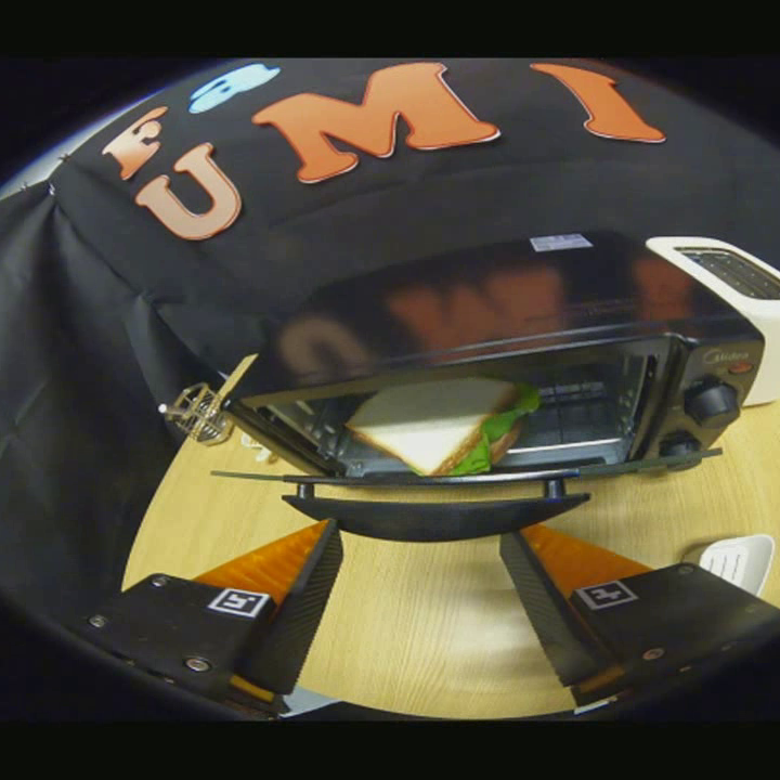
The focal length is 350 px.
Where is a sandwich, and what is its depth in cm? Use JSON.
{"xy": [443, 424], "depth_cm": 30.7}
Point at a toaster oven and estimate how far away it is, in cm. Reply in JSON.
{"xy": [559, 312], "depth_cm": 18.8}
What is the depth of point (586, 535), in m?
0.249
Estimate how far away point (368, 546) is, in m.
0.327
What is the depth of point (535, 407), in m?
0.298
